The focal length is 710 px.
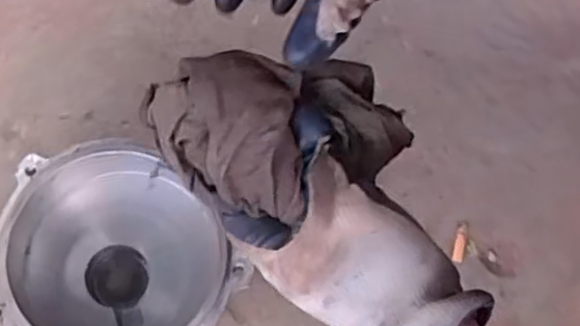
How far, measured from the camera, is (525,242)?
0.731m

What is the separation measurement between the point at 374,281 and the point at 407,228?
0.033m

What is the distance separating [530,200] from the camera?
74.2 centimetres

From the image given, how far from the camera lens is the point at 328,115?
1.328ft

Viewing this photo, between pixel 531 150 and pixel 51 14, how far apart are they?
52.9cm

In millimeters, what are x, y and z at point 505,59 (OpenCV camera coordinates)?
(234, -112, 789)

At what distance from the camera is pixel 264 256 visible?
1.297 ft

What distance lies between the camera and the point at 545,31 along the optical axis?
814mm

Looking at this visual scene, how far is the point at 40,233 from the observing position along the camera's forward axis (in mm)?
624

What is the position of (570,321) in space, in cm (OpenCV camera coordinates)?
(27.2, 15.4, 70.2)

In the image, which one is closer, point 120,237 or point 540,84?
point 120,237

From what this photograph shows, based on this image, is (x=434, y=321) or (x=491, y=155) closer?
(x=434, y=321)

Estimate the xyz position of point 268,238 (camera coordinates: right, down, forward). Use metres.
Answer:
(-0.012, 0.042, 0.399)

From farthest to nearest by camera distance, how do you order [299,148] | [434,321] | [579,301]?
[579,301] > [299,148] > [434,321]

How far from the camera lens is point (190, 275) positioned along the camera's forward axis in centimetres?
62.0

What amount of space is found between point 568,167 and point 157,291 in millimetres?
439

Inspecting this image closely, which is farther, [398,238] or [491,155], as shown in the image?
[491,155]

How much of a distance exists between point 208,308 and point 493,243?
31.8cm

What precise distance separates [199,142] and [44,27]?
1.457ft

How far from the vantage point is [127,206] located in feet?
2.106

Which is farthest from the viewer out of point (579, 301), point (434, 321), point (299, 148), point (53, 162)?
point (579, 301)

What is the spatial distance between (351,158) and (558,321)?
15.80 inches

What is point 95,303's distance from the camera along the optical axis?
0.611 metres
